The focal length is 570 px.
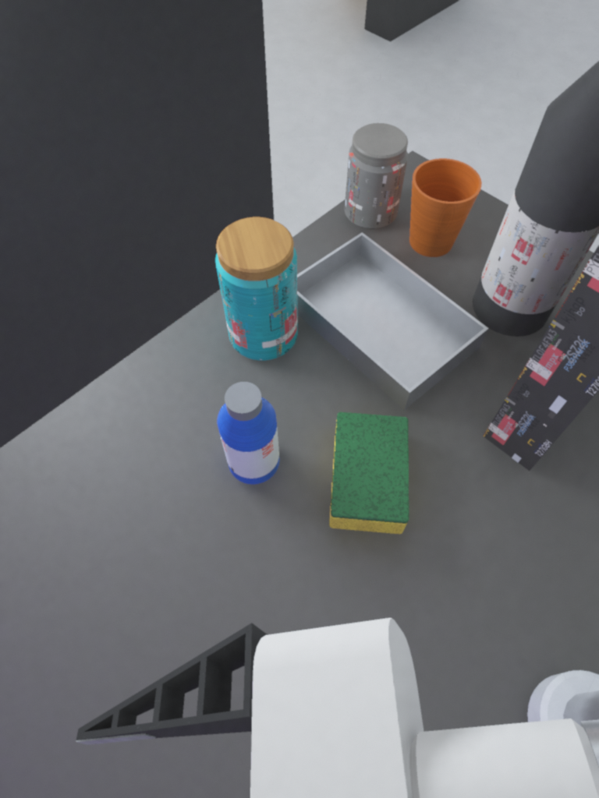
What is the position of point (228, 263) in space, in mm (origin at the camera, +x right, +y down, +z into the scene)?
(-65, -123, 512)

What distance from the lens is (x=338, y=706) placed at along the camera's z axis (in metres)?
0.21

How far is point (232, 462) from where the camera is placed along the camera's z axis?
52.4cm

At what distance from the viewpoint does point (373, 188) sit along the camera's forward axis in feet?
2.21

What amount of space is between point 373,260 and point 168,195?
0.45 meters

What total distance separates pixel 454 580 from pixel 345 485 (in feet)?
0.42

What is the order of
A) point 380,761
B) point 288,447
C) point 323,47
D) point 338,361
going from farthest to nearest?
point 323,47 > point 338,361 > point 288,447 > point 380,761

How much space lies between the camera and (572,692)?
0.43 metres

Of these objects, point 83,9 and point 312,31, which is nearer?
point 83,9

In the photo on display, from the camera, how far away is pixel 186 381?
24.20 inches

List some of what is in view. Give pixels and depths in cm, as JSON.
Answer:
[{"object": "sponge", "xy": [370, 473], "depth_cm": 51.9}]

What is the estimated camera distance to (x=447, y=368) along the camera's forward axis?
1.976 ft

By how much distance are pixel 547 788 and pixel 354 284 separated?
0.57 m

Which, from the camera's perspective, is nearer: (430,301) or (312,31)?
(430,301)

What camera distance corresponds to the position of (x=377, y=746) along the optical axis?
19.7 cm

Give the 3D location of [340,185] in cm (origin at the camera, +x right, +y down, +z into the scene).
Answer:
(13.3, -69.3, 183.3)

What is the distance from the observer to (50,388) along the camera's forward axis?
1.04 metres

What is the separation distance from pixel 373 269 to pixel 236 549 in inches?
14.78
